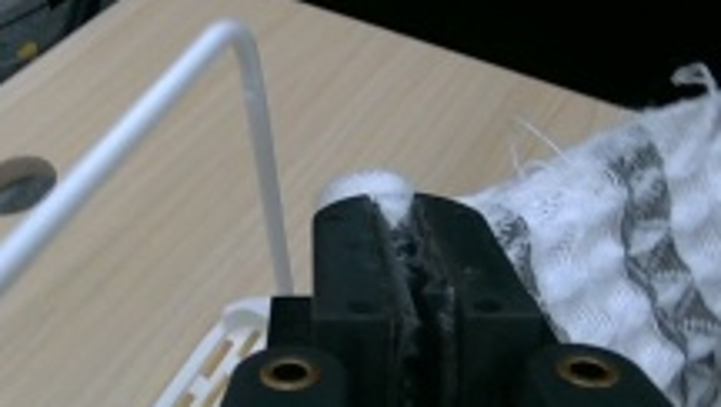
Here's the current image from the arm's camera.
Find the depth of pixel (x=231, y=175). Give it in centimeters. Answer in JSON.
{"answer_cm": 43.2}
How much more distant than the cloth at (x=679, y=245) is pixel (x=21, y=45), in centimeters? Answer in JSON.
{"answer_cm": 144.9}
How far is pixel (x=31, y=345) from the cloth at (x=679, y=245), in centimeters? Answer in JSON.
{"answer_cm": 32.5}
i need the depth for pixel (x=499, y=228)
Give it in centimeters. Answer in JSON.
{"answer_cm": 10.6}
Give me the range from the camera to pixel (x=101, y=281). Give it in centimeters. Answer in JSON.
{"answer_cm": 37.9}
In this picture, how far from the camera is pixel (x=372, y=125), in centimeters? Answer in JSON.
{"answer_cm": 45.8}
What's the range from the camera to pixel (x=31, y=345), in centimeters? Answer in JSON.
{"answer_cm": 35.3}
